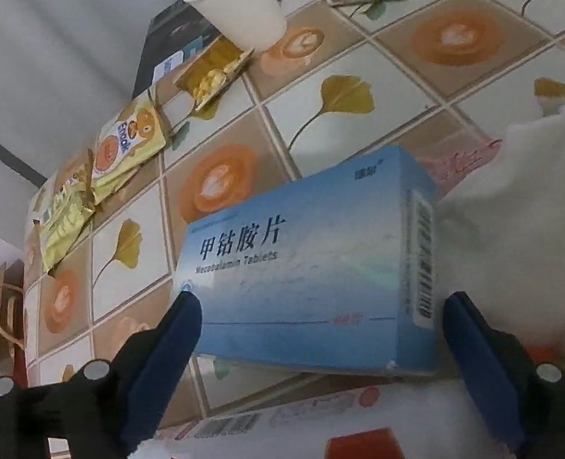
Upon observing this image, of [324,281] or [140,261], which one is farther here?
[140,261]

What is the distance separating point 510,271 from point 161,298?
201 mm

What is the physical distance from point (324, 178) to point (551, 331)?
0.09 m

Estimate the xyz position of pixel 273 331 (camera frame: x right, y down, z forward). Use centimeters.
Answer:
(-0.3, 3.4, 11.6)

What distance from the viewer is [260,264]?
13.3 centimetres

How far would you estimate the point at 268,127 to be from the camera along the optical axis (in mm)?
245

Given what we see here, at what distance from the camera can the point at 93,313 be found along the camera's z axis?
259 millimetres

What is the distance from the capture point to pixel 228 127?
10.57 inches

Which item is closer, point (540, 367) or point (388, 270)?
point (540, 367)

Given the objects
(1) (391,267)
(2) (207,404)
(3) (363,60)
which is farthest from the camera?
(3) (363,60)

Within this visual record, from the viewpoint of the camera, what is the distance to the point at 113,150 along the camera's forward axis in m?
0.32

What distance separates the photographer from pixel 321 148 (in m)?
0.21

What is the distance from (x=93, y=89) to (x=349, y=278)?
978 millimetres

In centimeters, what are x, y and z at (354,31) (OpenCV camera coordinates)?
(5.5, -15.6, 25.1)

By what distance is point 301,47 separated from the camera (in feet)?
0.90

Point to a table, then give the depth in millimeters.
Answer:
(488, 57), 180 millimeters

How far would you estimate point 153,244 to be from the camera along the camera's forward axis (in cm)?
25.4

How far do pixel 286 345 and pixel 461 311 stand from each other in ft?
0.18
